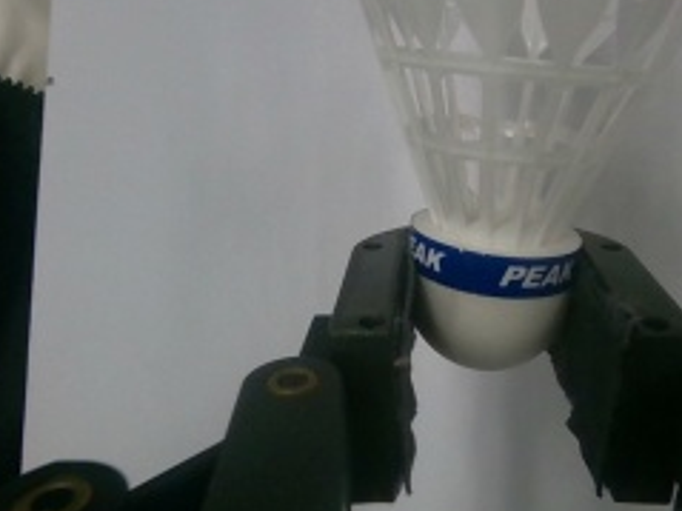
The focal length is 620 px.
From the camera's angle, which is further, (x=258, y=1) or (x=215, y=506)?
(x=258, y=1)

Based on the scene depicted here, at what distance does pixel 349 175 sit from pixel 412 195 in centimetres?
2.0

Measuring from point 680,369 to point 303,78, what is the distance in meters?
0.150

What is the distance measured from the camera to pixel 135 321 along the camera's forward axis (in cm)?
19.3

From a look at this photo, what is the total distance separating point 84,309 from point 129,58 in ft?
0.254

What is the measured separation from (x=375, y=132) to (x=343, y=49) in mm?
28

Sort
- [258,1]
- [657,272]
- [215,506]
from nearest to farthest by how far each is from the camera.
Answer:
[215,506] → [657,272] → [258,1]

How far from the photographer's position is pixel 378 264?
8.7 cm

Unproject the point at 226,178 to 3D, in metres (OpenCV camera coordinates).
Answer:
(-0.033, -0.023, 0.192)

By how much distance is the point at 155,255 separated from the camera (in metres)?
0.194

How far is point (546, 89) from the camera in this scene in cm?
5.8

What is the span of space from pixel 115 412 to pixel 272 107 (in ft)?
0.333

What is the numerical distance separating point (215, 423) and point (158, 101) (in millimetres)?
98

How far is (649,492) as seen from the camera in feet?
0.234

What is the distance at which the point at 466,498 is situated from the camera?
17.6 centimetres

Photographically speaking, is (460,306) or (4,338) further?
(4,338)

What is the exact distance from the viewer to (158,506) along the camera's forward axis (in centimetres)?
6.5

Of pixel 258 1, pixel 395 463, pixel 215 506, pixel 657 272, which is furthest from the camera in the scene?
pixel 258 1

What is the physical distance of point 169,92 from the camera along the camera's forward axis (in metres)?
0.197

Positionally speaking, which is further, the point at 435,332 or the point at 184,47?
the point at 184,47

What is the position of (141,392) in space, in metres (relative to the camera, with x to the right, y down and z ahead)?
(-0.058, 0.040, 0.191)

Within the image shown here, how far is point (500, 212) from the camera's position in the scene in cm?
6.7

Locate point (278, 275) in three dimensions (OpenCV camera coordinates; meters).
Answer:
(-0.018, 0.006, 0.188)
